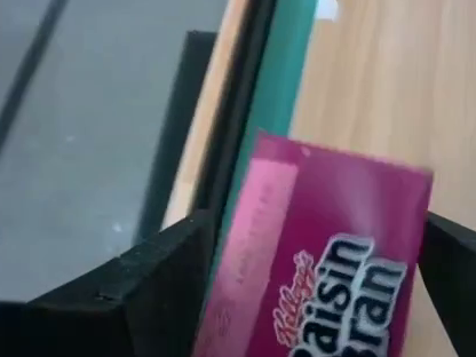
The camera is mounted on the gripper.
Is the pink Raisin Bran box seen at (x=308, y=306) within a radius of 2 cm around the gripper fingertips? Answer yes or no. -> no
